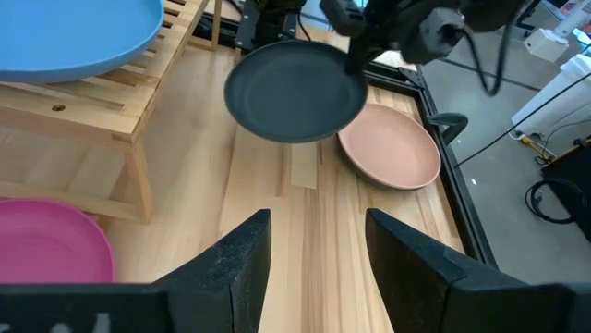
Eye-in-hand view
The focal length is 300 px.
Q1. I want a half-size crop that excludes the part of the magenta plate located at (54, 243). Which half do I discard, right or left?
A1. left

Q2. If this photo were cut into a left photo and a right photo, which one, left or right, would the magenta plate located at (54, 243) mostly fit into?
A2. left

